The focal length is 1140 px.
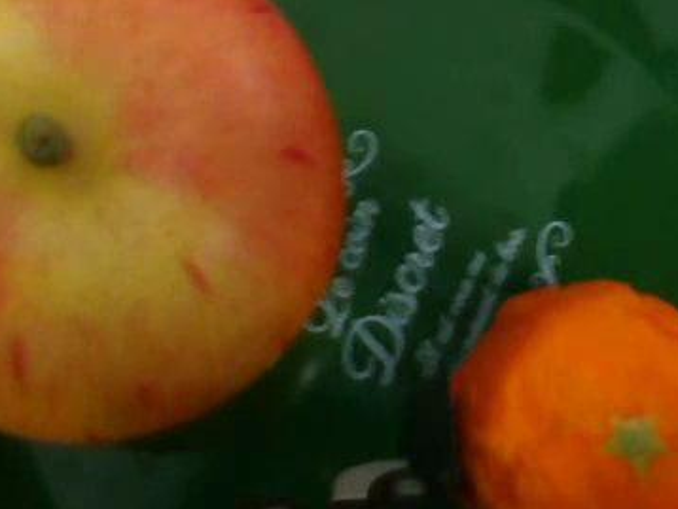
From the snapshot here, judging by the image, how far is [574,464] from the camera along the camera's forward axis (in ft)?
0.538

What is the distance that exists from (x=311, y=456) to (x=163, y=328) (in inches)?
2.71

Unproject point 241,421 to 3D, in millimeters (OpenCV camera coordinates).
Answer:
(-19, 33, 224)

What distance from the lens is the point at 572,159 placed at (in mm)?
233

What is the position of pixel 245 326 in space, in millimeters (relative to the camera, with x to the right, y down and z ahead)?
(-14, 11, 170)

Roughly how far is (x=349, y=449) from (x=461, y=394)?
47mm

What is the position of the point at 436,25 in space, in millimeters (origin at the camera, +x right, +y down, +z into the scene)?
(20, -47, 238)

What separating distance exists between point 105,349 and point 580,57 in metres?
0.123

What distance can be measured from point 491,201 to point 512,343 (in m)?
0.058

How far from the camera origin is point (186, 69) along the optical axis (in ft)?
0.545

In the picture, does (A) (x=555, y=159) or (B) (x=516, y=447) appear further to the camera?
(A) (x=555, y=159)

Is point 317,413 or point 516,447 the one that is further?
point 317,413

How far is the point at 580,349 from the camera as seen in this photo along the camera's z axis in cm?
17.4

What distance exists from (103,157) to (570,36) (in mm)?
114

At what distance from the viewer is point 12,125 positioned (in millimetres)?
162

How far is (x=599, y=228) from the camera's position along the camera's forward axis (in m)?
0.231

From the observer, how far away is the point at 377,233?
231mm

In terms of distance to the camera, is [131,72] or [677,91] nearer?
[131,72]

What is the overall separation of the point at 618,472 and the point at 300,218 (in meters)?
0.060

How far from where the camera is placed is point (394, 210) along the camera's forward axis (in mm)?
232

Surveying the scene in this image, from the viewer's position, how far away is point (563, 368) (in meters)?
0.172
